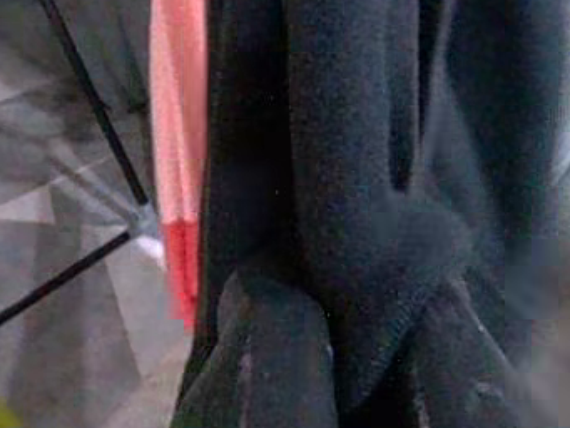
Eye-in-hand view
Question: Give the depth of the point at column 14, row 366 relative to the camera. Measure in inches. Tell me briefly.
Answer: It's about 37.0 inches away.

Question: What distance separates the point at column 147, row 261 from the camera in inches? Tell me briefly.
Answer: Its depth is about 41.6 inches.

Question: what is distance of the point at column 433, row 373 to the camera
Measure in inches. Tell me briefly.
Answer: I'd estimate 2.5 inches.

